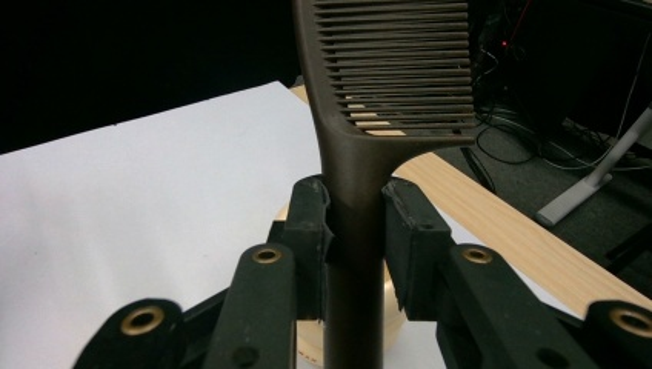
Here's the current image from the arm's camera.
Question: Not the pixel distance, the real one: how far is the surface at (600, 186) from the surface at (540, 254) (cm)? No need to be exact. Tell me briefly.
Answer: The surface at (540, 254) lies at a distance from the surface at (600, 186) of about 136 cm.

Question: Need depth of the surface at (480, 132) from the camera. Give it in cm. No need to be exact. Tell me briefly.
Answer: The surface at (480, 132) appears at a camera distance of 166 cm.

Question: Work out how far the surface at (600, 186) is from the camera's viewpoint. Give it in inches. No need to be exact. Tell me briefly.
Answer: Measured from the camera, the surface at (600, 186) is 54 in away.

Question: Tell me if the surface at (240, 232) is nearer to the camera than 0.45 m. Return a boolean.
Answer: True

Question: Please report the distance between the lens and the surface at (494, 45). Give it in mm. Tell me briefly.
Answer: Relative to the camera, the surface at (494, 45) sits at a depth of 1668 mm.

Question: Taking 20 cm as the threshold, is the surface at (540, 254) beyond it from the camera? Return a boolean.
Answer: True

